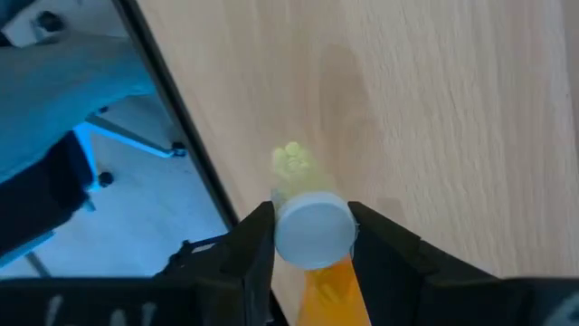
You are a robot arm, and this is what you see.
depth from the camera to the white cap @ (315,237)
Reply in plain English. The white cap @ (315,237) sits about 8.8 cm away.
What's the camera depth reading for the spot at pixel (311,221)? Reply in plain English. Close to 8.6 cm.
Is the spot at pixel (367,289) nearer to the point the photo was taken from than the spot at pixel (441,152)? Yes
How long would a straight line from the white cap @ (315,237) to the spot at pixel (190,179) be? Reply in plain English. The distance is about 121.4 cm.
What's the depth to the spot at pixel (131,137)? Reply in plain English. About 114.5 cm from the camera.
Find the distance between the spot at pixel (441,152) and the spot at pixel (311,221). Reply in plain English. Estimated: 10.8 cm.
